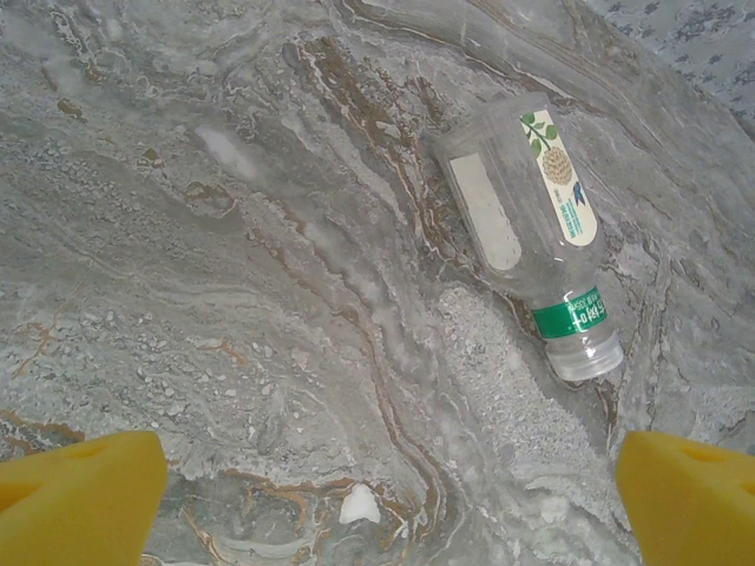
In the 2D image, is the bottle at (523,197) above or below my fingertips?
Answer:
above
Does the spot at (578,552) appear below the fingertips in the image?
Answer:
yes
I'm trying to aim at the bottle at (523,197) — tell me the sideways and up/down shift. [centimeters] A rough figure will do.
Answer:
right by 7, up by 1
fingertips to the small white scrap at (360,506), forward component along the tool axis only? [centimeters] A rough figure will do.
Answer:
8
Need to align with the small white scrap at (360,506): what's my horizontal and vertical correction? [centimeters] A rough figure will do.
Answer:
left by 1, down by 12
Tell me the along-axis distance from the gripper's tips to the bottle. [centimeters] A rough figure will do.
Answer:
17
